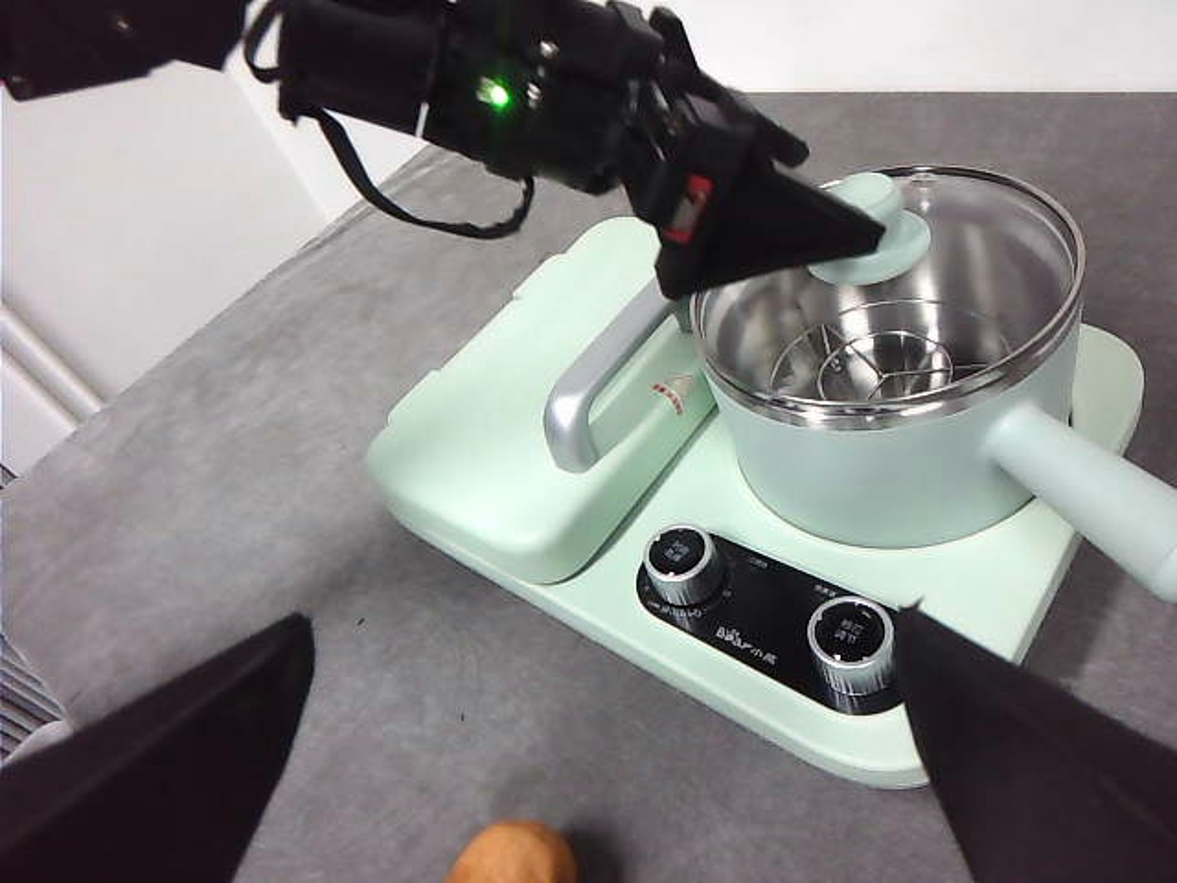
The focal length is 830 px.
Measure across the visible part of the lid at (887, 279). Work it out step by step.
Real size ≈ 9.7 cm
Edge pixels: (862, 173), (920, 414)
Apparent size = √((920 - 862)² + (414 - 173)²) = 248 px
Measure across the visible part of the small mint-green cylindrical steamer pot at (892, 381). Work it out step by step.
Real size ≈ 14.2 cm
Edge pixels: (750, 485), (1072, 365)
Apparent size = √((1072 - 750)² + (485 - 365)²) = 344 px
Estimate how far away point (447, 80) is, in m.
0.278
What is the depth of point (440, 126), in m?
0.289
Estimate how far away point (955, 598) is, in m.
0.342
